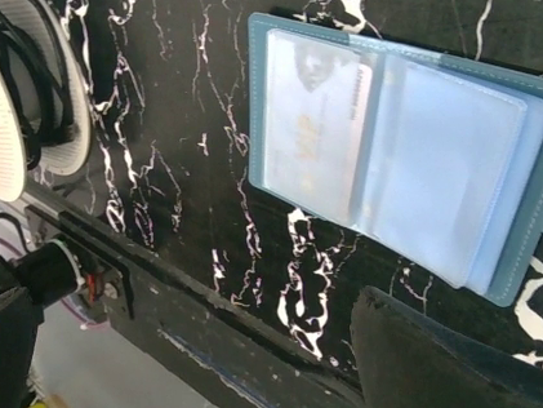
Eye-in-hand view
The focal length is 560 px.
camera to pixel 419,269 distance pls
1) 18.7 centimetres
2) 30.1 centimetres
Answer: 2
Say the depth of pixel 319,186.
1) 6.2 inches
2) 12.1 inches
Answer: 2
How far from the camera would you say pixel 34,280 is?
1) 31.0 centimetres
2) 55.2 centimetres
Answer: 2
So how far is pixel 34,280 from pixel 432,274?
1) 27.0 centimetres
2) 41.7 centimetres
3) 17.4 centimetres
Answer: 2
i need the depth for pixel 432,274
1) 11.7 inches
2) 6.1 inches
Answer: 1
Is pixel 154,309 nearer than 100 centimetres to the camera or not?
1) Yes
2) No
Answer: 1
